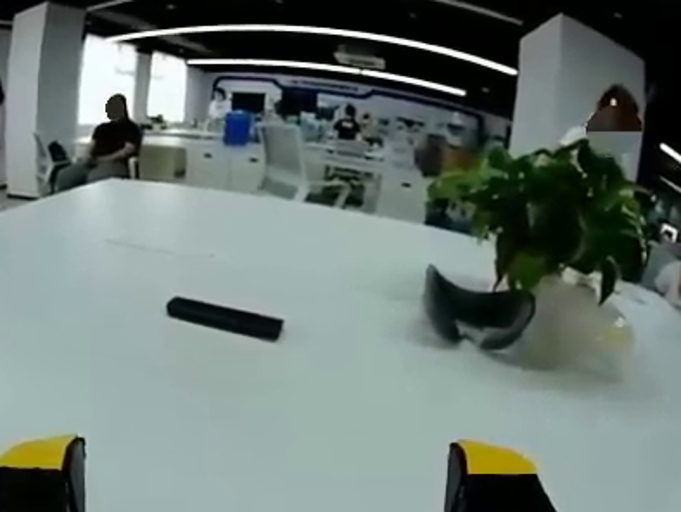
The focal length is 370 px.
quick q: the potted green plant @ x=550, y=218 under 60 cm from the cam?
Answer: yes
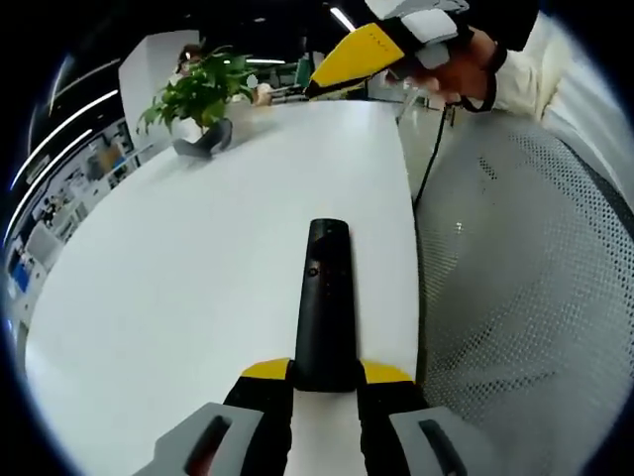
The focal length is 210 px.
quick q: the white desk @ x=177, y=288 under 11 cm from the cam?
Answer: no
